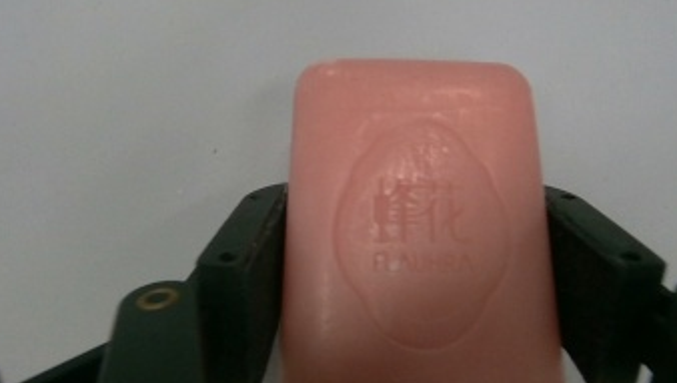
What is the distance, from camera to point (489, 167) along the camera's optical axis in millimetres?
81

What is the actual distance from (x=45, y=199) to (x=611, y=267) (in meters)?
0.128

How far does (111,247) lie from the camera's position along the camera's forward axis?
110 mm

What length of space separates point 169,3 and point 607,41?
0.129m

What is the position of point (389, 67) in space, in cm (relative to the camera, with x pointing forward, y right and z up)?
(8.7, 1.0, 2.5)

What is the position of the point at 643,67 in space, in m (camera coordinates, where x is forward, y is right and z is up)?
(0.120, 0.088, 0.036)

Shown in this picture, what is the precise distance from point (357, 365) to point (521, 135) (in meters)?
0.053

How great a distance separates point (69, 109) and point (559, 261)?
0.417 feet

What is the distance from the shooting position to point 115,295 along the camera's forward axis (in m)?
0.107

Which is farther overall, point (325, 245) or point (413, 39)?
point (413, 39)

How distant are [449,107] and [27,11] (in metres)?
0.127

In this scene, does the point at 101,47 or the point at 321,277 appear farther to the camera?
the point at 101,47

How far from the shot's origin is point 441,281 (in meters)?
0.075

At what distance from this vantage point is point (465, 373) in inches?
2.84

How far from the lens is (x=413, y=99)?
84mm

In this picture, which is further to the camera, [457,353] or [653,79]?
[653,79]

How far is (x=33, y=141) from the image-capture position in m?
0.119

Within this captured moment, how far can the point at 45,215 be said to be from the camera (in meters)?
0.113

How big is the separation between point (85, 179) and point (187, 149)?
2.7 cm

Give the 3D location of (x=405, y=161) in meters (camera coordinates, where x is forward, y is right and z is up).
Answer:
(0.080, 0.013, 0.006)

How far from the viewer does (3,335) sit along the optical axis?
10.6 centimetres
